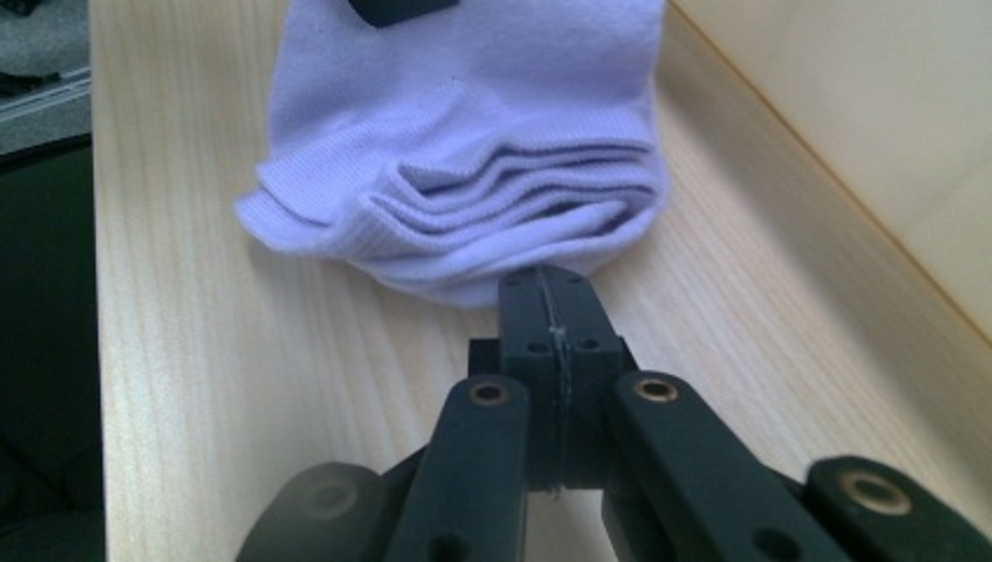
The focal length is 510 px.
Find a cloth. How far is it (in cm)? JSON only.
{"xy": [464, 167], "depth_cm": 9.5}
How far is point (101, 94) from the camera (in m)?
0.170
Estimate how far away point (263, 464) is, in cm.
11.2
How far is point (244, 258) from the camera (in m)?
0.137
